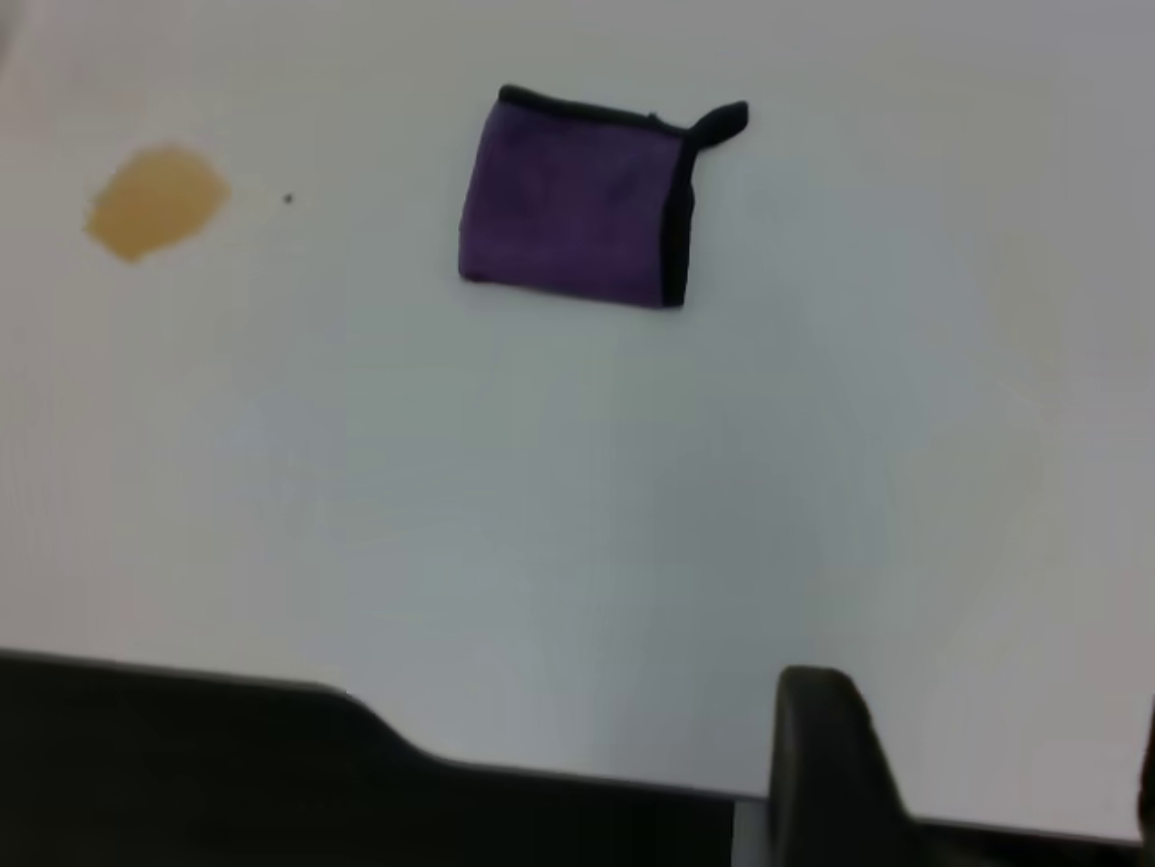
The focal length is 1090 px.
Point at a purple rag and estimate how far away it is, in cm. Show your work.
Pixel: (580, 203)
Edge pixels: (474, 172), (692, 204)
Size in the image = sqrt((692 - 474)^2 + (204 - 172)^2) = 220 px
Physical size: about 11.2 cm
Distance from the camera = focal length * physical size / size in the image = 1090 * 11.2 / 220 = 55.5 cm
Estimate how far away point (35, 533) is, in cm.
48.6
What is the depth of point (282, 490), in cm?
49.8
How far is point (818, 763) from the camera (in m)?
0.100
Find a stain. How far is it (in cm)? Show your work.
Pixel: (163, 197)
Edge pixels: (116, 253), (196, 155)
Size in the image = sqrt((196 - 116)^2 + (253 - 155)^2) = 127 px
Physical size: about 6.7 cm
Distance from the camera = focal length * physical size / size in the image = 1090 * 6.7 / 127 = 57.5 cm
